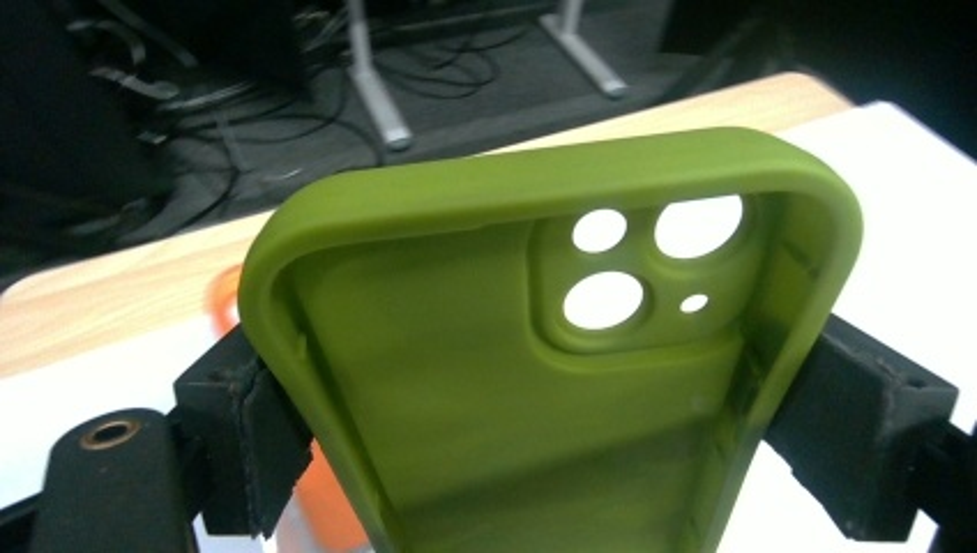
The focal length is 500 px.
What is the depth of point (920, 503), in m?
0.07
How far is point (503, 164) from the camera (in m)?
0.06
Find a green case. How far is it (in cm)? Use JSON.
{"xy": [524, 432], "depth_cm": 8.8}
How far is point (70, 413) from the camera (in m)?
0.29
